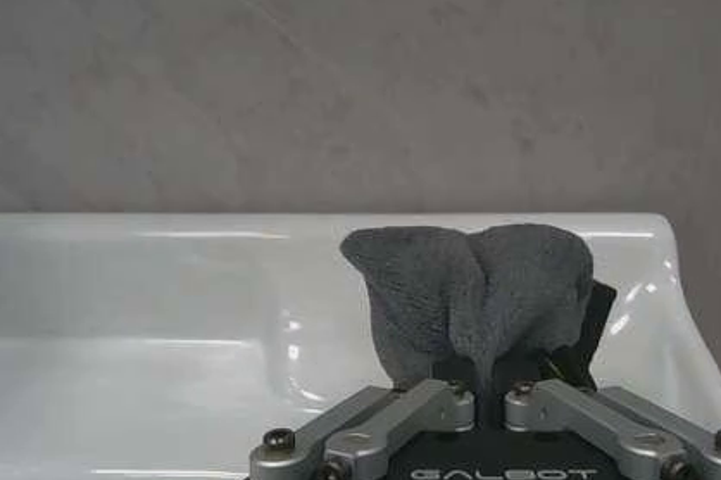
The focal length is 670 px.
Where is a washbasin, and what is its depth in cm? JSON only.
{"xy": [138, 346], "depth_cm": 36.6}
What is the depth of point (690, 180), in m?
0.37
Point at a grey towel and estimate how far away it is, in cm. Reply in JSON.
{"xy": [495, 290], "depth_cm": 19.6}
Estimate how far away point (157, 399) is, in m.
0.34
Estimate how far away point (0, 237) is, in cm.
35.3
